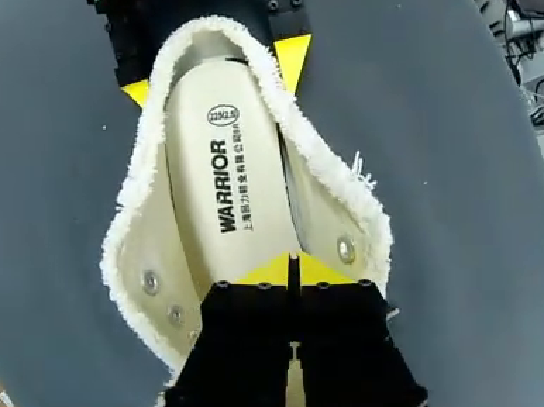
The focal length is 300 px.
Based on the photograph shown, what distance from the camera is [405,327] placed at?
0.615 feet

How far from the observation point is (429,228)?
0.180m

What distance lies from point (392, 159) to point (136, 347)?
0.232 m

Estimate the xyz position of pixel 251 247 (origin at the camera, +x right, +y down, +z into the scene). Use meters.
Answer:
(-0.011, 0.024, 0.159)

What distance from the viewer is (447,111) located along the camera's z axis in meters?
0.172

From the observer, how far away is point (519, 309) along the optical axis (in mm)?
185

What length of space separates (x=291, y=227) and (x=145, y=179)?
0.080 meters

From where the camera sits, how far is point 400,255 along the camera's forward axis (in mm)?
182

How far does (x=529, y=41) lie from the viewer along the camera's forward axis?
2.196 ft

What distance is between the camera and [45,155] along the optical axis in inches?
7.28

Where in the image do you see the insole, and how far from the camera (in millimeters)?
[230, 183], 156 millimeters

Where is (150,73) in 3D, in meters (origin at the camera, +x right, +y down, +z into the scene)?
(-0.076, -0.075, 0.158)

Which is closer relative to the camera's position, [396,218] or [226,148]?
[226,148]

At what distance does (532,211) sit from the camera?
0.578 feet

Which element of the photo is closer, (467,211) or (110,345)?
(467,211)

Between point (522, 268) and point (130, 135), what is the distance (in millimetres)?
319

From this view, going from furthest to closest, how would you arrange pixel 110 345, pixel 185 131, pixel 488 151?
pixel 110 345, pixel 488 151, pixel 185 131

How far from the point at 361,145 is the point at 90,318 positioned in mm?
243
